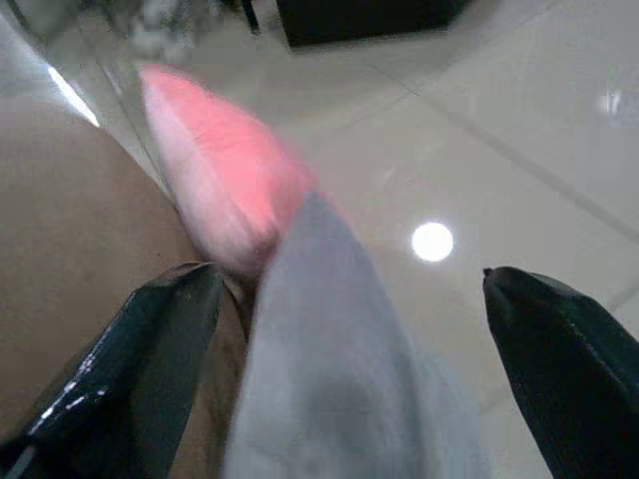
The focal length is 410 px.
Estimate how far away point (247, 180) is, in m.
0.311
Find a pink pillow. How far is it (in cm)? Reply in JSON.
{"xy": [225, 175], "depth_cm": 31.9}
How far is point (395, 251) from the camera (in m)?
0.633
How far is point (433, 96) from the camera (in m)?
0.780
